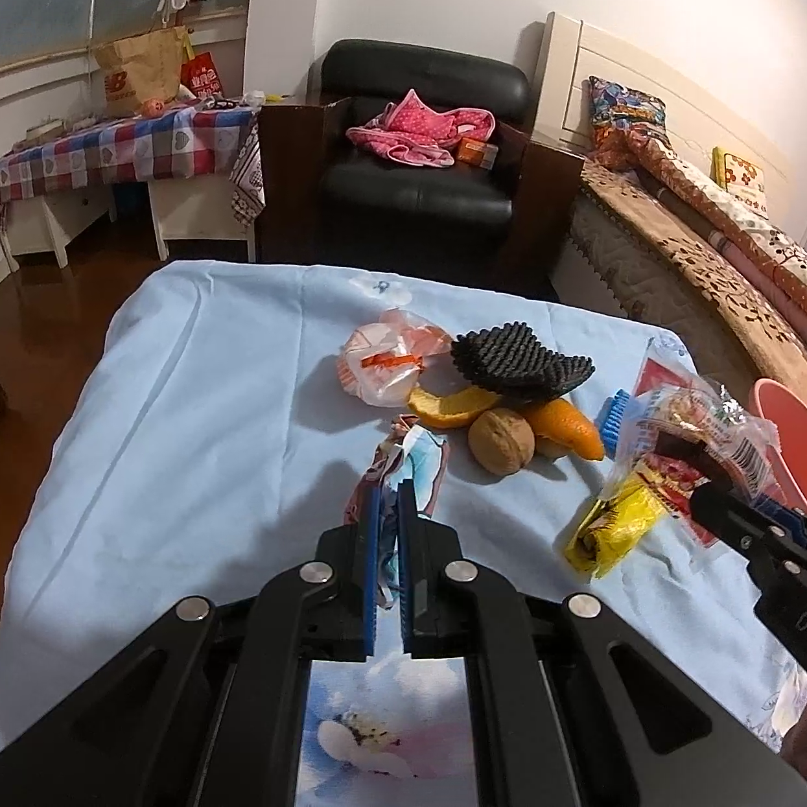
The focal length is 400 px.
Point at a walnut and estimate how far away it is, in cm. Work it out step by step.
Pixel: (502, 445)
Endpoints: (479, 464), (524, 419)
Span in the image = sqrt((524 - 479)^2 + (464 - 419)^2) = 64 px
Actual span: about 3.6 cm
Distance from the camera = focal length * actual span / span in the image = 400 * 3.6 / 64 = 22.5 cm
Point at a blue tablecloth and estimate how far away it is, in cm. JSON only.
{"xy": [190, 432], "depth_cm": 21.4}
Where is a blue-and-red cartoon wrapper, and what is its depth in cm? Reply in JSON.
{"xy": [413, 465], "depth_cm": 14.6}
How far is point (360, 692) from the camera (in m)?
0.135
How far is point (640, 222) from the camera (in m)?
0.736
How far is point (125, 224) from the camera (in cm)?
142.9
